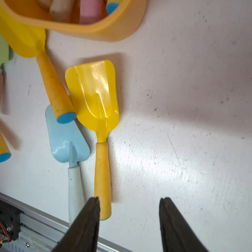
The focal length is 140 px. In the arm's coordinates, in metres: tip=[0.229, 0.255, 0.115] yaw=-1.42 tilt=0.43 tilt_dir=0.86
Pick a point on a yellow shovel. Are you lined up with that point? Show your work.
Yellow shovel: at (100, 131)
Going straight down, the gripper lands at: (155, 154)
Gap right in the image ≈ -0.080 m
Gap up in the image ≈ 0.027 m
Image right, in the arm's axes = (cos(yaw), sin(yaw)) = (cos(-1.42), sin(-1.42)) = (0.150, -0.989)
Image up, in the arm's axes = (-sin(yaw), cos(yaw)) = (0.989, 0.150)
Move = gap right × image right + gap up × image up = -0.080 × (0.150, -0.989) + 0.027 × (0.989, 0.150) = (0.015, 0.083) m
Goal = tip + move = (0.229, 0.255) + (0.015, 0.083) = (0.244, 0.338) m
Distance to move = √(0.015² + 0.083²) = 0.084 m
Lined up (within 0.02 m)? 0.084 ≥ 0.02, so no
